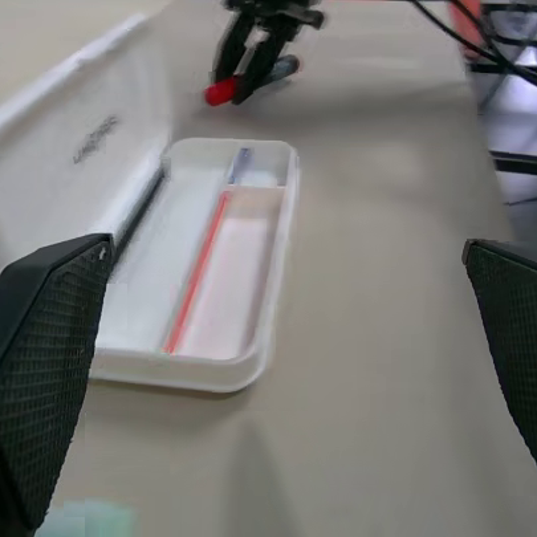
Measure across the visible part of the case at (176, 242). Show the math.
True span ≈ 14.6 cm
Edge pixels: (45, 74), (267, 360)
Span in pixels = √((267 - 45)² + (360 - 74)²) = 362 px
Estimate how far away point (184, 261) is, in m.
0.259
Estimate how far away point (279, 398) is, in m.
0.192
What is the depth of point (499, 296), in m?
0.090
